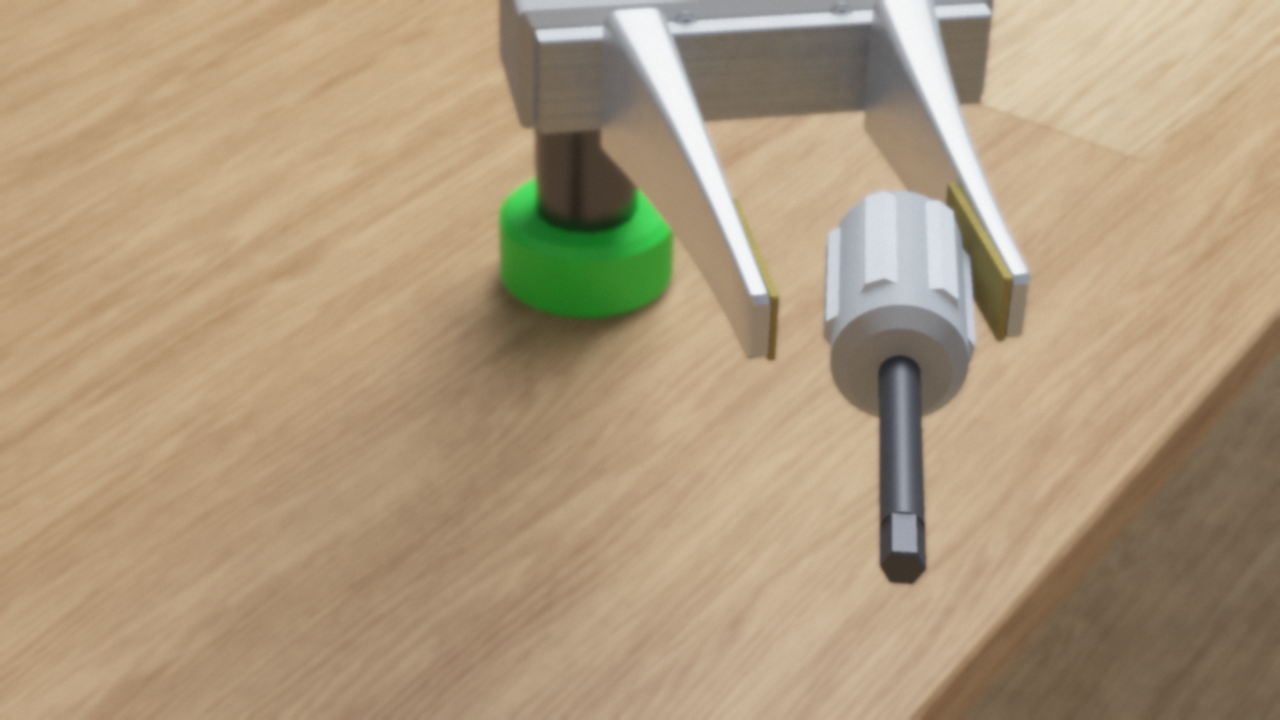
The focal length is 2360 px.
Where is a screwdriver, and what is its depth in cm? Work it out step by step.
Pixel: (899, 346)
Endpoints: (839, 392), (964, 383)
Size in pixels = sqrt((964 - 839)^2 + (392 - 383)^2) = 125 px
Actual size: about 2.2 cm
Depth = focal length * actual size / size in pixels = 2360 * 2.2 / 125 = 41.5 cm
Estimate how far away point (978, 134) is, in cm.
113.5
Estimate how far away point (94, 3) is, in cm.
124.2
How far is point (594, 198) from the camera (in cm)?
97.7
